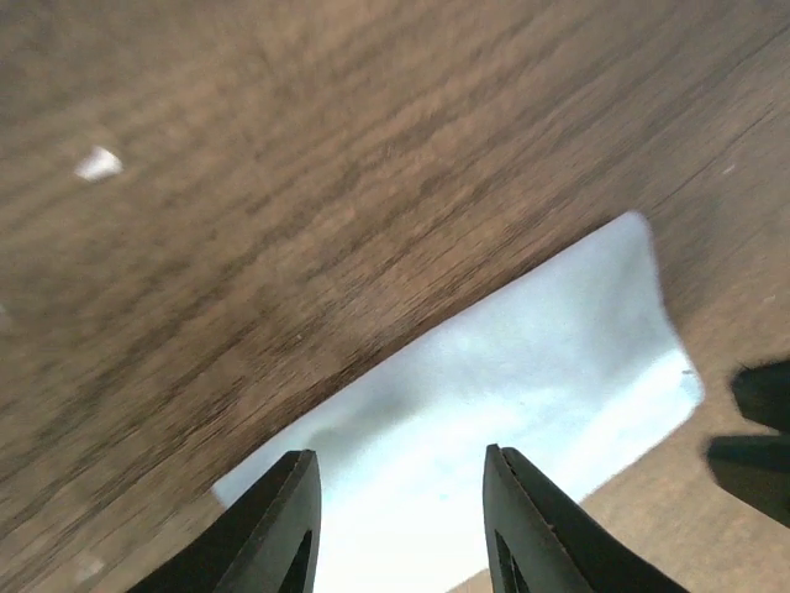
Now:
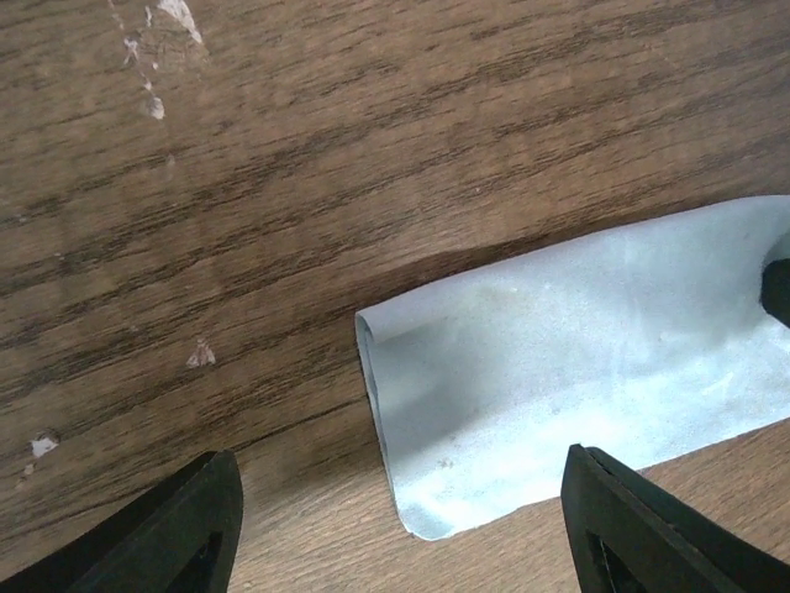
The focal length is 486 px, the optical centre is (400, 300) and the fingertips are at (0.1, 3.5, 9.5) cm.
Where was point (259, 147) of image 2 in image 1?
[81, 377]
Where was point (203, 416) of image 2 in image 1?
out of view
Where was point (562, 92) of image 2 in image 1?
[349, 225]
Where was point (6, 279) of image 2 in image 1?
out of view
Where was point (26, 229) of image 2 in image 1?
out of view
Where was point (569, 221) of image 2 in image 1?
[397, 330]
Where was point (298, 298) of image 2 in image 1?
[162, 487]
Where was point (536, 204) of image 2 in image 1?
[359, 328]
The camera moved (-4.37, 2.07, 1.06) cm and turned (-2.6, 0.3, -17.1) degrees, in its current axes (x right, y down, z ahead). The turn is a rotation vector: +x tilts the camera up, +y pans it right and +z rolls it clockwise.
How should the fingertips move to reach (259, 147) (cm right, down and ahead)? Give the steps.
Same point in image 1: (81, 377)
Lens distortion: small
Corrected for the turn = (81, 377) rotated by (2.6, -0.3, 17.1) degrees = (73, 258)
Parallax in x = 73 - 259 = -186 px
Pixels from centre = 73 - 400 = -327 px
Depth = (focal length * move right - pixels from centre * move ahead) / parallax = (486 * (-4.37) - (-327) * 1.06) / (-186) = (-2123.82 - (-346.62)) / (-186) = -1777.2 / (-186) = 9.6 cm
Right of the camera = (x - centre x) * depth / focal length = (259 - 400) * 9.6 / 486 = -2.8 cm
Down from the camera = (y - centre y) * depth / focal length = (147 - 300) * 9.6 / 486 = -3.0 cm
From the fingertips = (right, down, depth) - fingertips = (-2.8, -3.0, 9.6) - (0.1, 3.5, 9.5) = (-2.9, -6.5, 0.1) cm
Between the fingers? no
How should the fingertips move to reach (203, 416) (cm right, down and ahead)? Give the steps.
Same point in image 1: out of view, so can't triangulate
Depth ~ 10.0 cm
Right of the camera = (x - centre x) * depth / focal length = (203 - 400) * 10.0 / 486 = -4.1 cm
Down from the camera = (y - centre y) * depth / focal length = (416 - 300) * 10.0 / 486 = 2.4 cm
From the fingertips = (right, down, depth) - fingertips = (-4.1, 2.4, 10.0) - (0.1, 3.5, 9.5) = (-4.2, -1.1, 0.5) cm
Between the fingers? maybe
